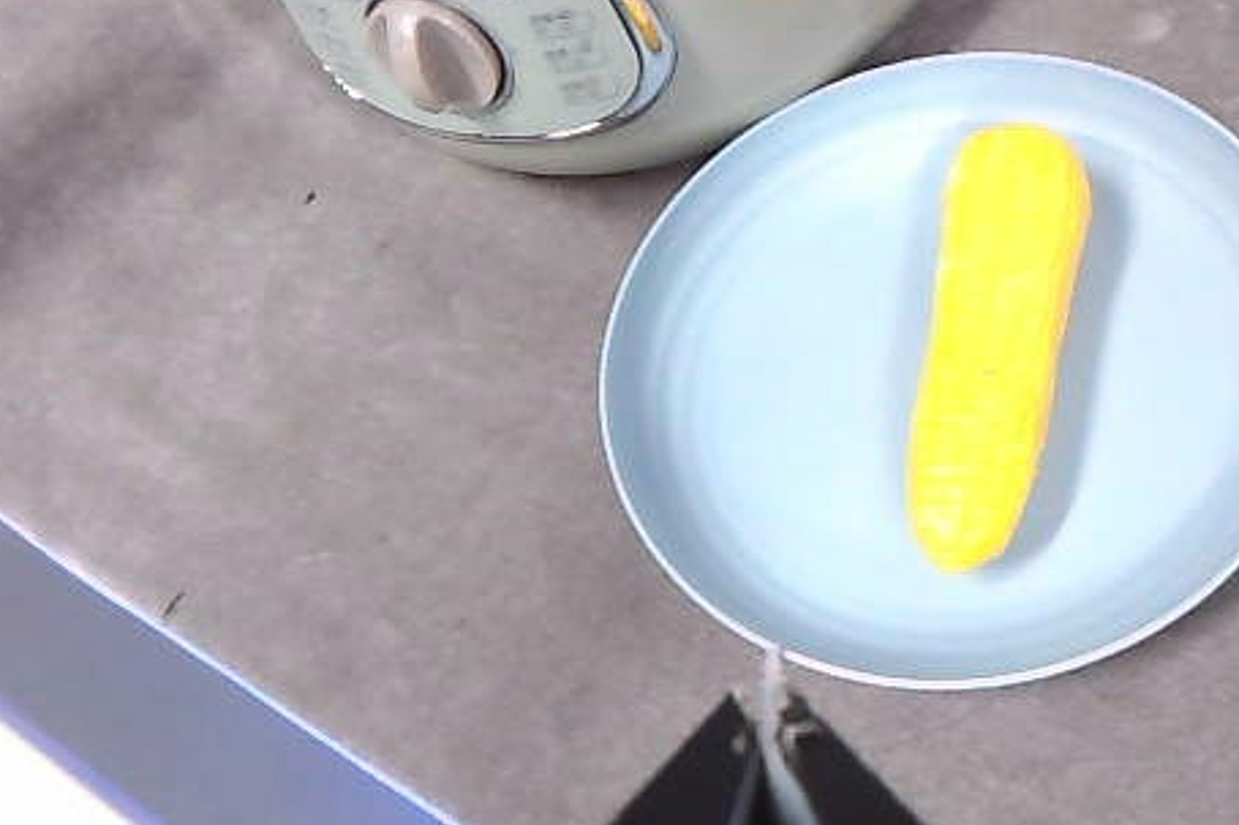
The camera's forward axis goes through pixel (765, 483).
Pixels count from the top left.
> where is the yellow corn relative to the camera? answer as x, y, z in inches, using x right, y down, z forward.
(2.8, -3.3, 13.3)
> What is the position of the knob expressed in the camera frame? Axes: x right, y down, z forward. Answer in inches.
(-3.6, -4.7, 13.4)
